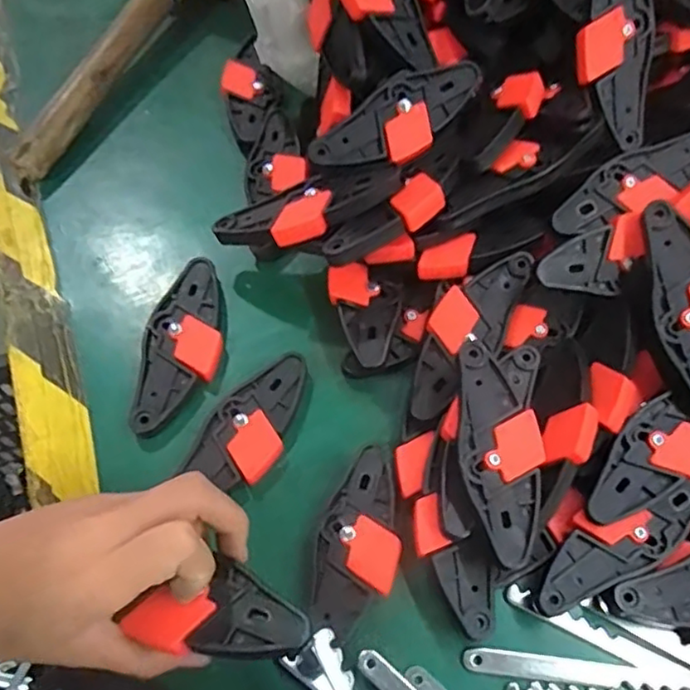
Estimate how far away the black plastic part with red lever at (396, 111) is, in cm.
41.6
